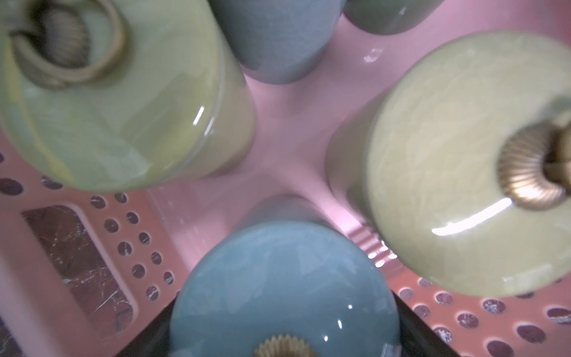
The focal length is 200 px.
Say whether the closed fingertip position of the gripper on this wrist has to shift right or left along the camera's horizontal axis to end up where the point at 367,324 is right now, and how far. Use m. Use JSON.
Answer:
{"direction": "right", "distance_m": 0.025}

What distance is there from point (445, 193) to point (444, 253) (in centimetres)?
1.8

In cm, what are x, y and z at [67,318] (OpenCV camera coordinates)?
(-9.1, 5.5, 8.3)

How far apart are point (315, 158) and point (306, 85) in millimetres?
50

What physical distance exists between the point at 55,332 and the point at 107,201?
65 mm

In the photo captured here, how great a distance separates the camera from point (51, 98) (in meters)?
0.055

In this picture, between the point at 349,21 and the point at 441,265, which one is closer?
the point at 441,265

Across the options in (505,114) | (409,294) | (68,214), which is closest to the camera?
(505,114)

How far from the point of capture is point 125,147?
2.35 inches

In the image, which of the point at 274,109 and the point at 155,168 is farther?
the point at 274,109

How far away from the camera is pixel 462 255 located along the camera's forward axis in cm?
6.0

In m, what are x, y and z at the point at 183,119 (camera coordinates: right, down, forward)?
(-0.031, -0.016, 0.061)

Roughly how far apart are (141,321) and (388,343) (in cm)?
12.2

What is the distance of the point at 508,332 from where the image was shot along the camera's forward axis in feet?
0.298

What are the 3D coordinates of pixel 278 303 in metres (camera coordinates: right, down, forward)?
(-0.002, 0.035, 0.060)

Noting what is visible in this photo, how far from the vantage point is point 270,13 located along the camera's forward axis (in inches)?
2.81

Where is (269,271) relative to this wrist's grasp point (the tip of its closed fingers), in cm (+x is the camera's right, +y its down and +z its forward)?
(-0.5, -2.3, -3.3)

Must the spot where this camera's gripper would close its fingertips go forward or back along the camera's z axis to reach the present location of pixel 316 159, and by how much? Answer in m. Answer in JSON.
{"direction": "forward", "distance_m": 0.054}

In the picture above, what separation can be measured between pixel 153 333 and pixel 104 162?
0.170 feet

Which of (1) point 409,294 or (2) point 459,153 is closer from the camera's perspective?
(2) point 459,153

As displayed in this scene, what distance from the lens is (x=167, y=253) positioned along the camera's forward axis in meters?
0.145

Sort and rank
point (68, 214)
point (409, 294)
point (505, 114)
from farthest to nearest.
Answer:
1. point (409, 294)
2. point (68, 214)
3. point (505, 114)

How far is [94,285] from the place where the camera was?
9.7 cm

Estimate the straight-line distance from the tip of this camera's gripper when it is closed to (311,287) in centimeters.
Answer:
4.0

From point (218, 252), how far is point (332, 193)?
0.336ft

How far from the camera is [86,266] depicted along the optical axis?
98 mm

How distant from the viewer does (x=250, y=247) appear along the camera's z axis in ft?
0.211
